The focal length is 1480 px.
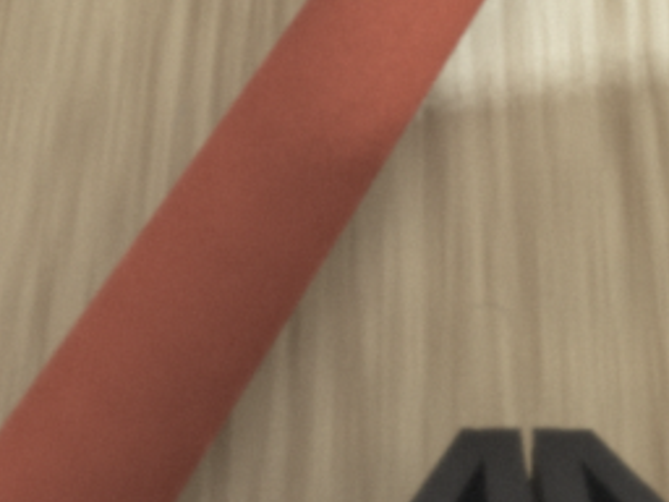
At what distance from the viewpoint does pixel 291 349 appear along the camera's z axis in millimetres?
128

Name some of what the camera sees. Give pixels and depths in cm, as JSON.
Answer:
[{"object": "marker", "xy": [142, 380], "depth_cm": 10.9}]

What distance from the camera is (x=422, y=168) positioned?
139mm

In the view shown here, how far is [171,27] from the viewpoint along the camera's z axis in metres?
0.141

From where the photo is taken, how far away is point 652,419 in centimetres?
13.1

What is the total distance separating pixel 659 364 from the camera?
0.441 feet
